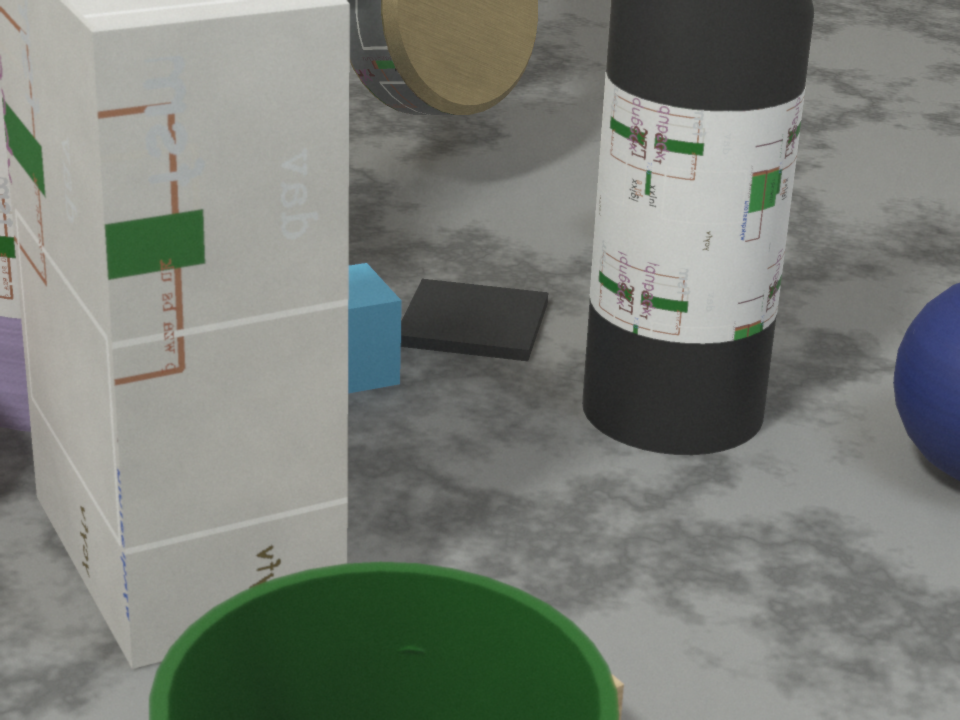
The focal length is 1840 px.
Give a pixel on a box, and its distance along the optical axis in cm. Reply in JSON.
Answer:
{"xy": [182, 292], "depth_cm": 43.3}

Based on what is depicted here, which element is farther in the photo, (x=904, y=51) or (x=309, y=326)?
(x=904, y=51)

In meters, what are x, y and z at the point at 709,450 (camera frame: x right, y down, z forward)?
(0.073, 0.029, 0.584)

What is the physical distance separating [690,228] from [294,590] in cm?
25.2

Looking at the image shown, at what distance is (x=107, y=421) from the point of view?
449 mm

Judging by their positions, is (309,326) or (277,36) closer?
(277,36)

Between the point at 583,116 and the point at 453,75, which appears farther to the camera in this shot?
the point at 583,116

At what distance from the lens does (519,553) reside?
53.0cm

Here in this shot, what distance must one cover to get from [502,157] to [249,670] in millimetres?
500

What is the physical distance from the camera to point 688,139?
0.53 meters

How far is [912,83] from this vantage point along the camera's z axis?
91.5 cm

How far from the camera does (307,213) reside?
0.44m

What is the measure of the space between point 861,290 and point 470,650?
0.40m

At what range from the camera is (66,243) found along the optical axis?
0.45m

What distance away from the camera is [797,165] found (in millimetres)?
810

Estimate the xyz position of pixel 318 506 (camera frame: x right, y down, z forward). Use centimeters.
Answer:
(-4.2, 3.8, 48.0)

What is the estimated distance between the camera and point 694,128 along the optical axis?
0.53 meters

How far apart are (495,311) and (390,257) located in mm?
67
